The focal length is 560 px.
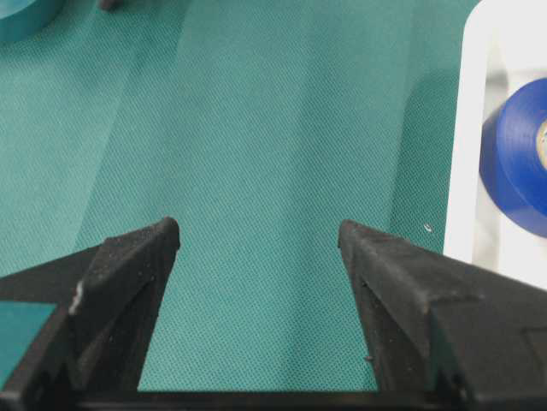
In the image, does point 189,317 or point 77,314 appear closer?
point 77,314

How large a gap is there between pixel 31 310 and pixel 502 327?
0.071 metres

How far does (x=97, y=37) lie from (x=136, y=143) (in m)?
0.057

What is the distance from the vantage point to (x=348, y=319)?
239 millimetres

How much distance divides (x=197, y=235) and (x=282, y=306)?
48 millimetres

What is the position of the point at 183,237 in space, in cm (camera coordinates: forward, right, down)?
(24.1, -3.8, 1.0)

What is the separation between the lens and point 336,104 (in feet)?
0.878

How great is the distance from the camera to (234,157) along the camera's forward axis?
0.254 m

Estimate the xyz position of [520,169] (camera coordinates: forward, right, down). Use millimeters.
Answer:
(244, 110, -19)

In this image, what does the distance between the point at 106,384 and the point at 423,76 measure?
0.222m

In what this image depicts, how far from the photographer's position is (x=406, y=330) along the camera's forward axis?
10.7 cm

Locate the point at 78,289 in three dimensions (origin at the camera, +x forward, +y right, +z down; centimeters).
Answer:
(9.4, -3.2, 1.3)

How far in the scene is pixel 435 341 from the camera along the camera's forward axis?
91 millimetres

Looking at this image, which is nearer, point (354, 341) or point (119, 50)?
point (354, 341)

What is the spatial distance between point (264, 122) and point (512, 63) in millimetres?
127

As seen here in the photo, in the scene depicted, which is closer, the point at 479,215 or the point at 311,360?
the point at 311,360

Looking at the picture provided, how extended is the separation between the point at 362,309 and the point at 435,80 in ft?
0.583

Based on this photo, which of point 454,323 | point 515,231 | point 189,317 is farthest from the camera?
point 515,231

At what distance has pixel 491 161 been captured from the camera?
0.826 feet

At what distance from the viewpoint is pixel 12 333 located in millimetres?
79

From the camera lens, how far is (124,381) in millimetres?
116

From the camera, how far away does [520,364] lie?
7.9 cm

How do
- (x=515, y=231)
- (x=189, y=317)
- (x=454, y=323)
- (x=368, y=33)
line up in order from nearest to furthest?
1. (x=454, y=323)
2. (x=189, y=317)
3. (x=515, y=231)
4. (x=368, y=33)
